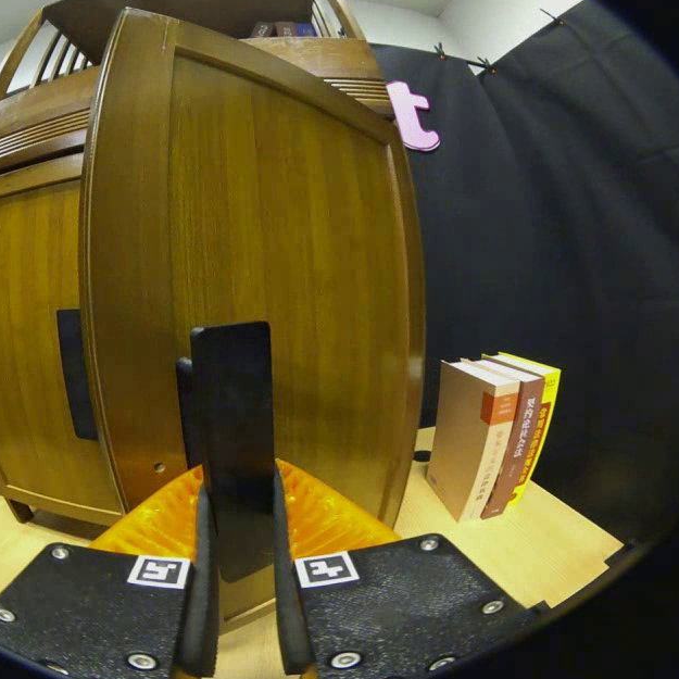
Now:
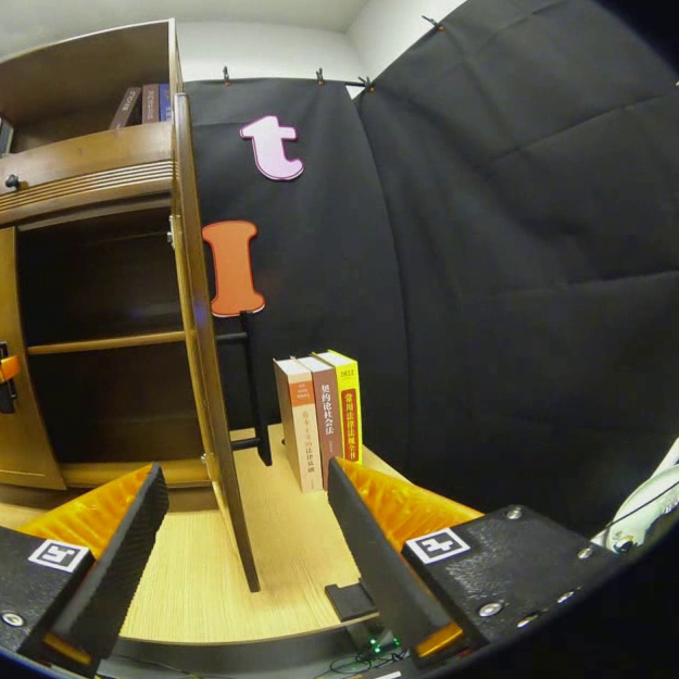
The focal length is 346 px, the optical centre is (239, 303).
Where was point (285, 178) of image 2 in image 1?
[422, 149]
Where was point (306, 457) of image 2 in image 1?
[482, 483]
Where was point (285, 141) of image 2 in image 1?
[418, 110]
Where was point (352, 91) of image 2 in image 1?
[474, 71]
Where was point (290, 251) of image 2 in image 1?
[431, 232]
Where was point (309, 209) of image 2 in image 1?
[448, 187]
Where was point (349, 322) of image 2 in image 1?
[482, 321]
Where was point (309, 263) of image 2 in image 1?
[451, 249]
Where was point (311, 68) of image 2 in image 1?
[426, 43]
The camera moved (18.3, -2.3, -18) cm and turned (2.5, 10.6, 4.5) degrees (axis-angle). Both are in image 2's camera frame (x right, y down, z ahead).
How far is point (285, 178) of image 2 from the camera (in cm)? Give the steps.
Same point in image 1: (422, 149)
Lens distortion: too large to triangulate
Depth by eye ≈ 109.0 cm
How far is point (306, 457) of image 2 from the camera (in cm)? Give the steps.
Same point in image 1: (482, 483)
Lens distortion: too large to triangulate
Depth by eye ≈ 56.8 cm
